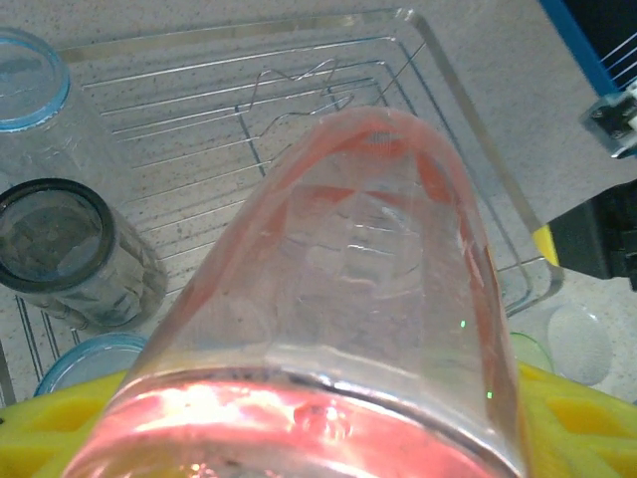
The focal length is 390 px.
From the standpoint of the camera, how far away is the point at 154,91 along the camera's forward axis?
406 millimetres

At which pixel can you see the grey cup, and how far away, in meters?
(61,239), 0.207 meters

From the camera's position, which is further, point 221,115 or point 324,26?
point 324,26

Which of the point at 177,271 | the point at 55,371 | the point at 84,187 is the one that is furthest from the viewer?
the point at 177,271

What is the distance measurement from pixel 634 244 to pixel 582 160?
0.361 metres

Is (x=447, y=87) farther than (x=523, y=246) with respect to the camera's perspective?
Yes

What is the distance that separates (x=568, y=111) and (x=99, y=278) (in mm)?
640

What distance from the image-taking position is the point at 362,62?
19.30 inches

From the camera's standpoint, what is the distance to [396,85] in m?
0.494

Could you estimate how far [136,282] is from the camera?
9.85 inches

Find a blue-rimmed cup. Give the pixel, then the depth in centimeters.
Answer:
[30,70], 20.9 centimeters

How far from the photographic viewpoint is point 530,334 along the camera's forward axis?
17.00 inches

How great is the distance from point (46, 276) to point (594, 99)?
724mm

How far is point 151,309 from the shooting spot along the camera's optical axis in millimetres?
319

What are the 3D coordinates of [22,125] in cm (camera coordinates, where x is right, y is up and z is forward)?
(-15.8, 6.0, 20.4)

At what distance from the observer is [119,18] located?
42.2 cm

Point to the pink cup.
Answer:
[368, 299]

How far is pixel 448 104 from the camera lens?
1.664 ft

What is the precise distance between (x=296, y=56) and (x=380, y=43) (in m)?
0.123

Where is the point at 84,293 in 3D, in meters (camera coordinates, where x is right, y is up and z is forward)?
(-0.123, -0.029, 0.201)
